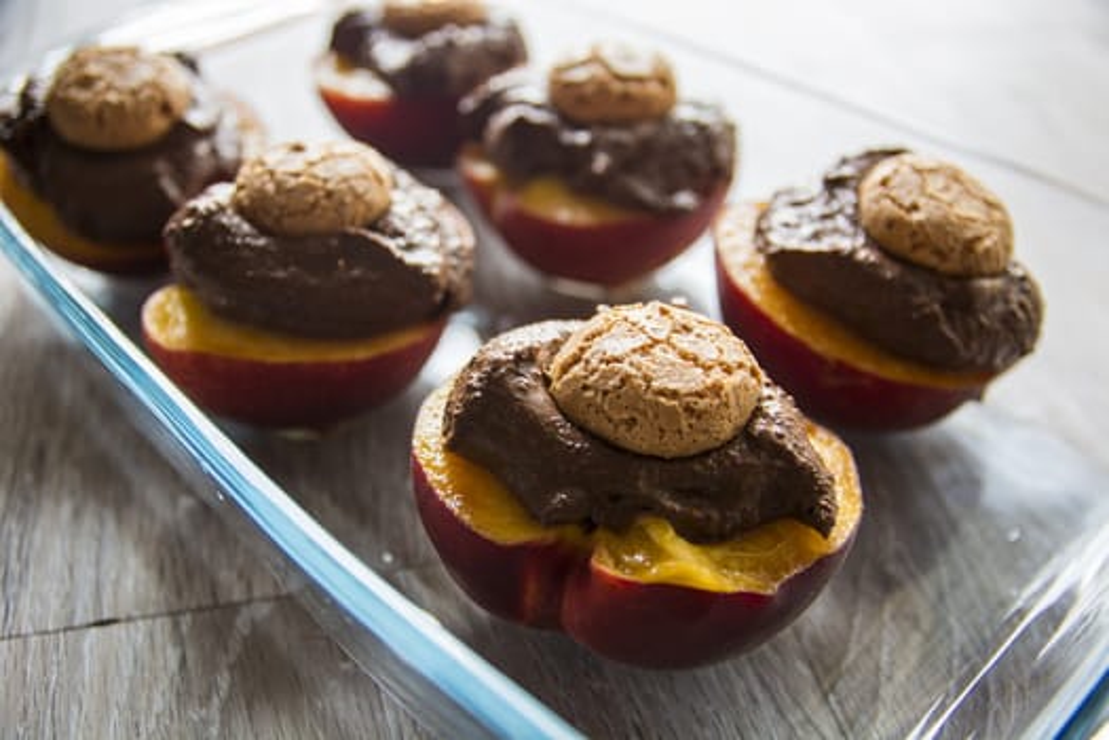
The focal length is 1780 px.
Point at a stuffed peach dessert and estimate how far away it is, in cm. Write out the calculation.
Location: (632, 485)
Edge pixels: (417, 434), (852, 540)
Span in the image = √((852 − 417)² + (540 − 434)²) = 448 px
True span ≈ 7.0 cm
Distance = focal length × true span / span in the image = 1780 × 7.0 / 448 = 27.8 cm
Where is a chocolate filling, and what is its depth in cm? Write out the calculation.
Location: (626, 478)
Edge pixels: (448, 407), (833, 508)
Span in the image = √((833 − 448)² + (508 − 407)²) = 398 px
True span ≈ 6.2 cm
Distance = focal length × true span / span in the image = 1780 × 6.2 / 398 = 27.7 cm
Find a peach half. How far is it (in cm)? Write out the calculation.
Location: (624, 567)
Edge pixels: (425, 525), (818, 593)
Span in the image = √((818 − 425)² + (593 − 525)²) = 399 px
True span ≈ 6.2 cm
Distance = focal length × true span / span in the image = 1780 × 6.2 / 399 = 27.7 cm
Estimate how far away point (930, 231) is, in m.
0.324
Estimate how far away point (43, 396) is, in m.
0.344
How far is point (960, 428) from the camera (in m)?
0.358
